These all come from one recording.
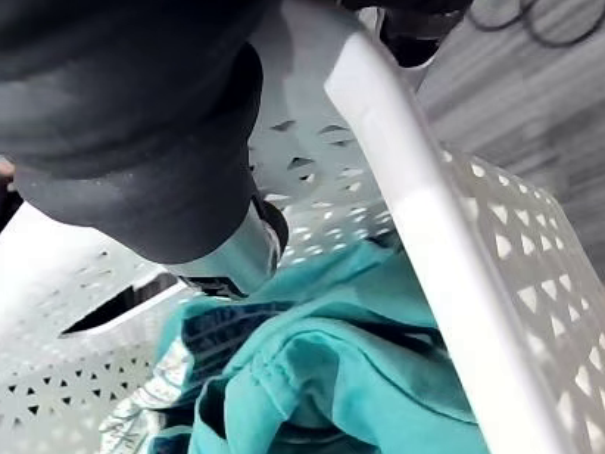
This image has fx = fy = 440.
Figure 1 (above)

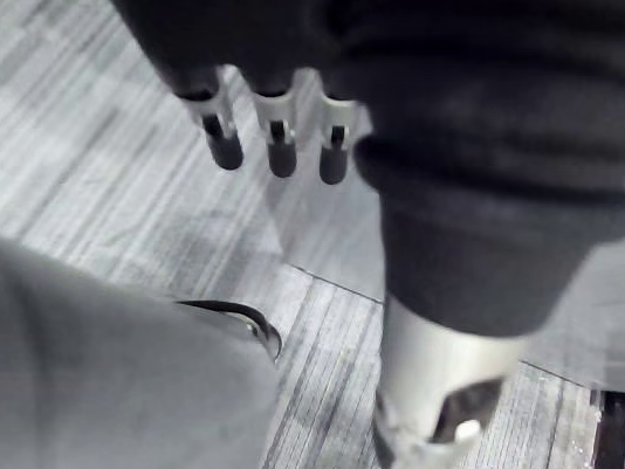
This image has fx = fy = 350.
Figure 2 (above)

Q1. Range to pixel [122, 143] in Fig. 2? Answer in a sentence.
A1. The distance between the lens and pixel [122, 143] in Fig. 2 is 21.9 in.

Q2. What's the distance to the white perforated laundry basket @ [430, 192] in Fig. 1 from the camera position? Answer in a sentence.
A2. The white perforated laundry basket @ [430, 192] in Fig. 1 lies at roughly 3.0 in from the camera.

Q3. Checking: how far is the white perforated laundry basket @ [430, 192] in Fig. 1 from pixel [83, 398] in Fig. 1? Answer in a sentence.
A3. Measured in 3D, the distance from the white perforated laundry basket @ [430, 192] in Fig. 1 to pixel [83, 398] in Fig. 1 is 8.8 in.

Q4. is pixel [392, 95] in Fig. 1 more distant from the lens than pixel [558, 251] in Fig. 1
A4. nope

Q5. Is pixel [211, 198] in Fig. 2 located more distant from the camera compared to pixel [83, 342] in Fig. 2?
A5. yep

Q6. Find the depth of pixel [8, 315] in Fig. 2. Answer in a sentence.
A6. Pixel [8, 315] in Fig. 2 appears at a camera distance of 3.6 in.

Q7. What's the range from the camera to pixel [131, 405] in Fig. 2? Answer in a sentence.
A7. The scene depth at pixel [131, 405] in Fig. 2 is 5.0 in.

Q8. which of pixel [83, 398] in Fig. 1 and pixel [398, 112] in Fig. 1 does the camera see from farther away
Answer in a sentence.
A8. Of pixel [83, 398] in Fig. 1 and pixel [398, 112] in Fig. 1, the camera is farther from pixel [83, 398] in Fig. 1.

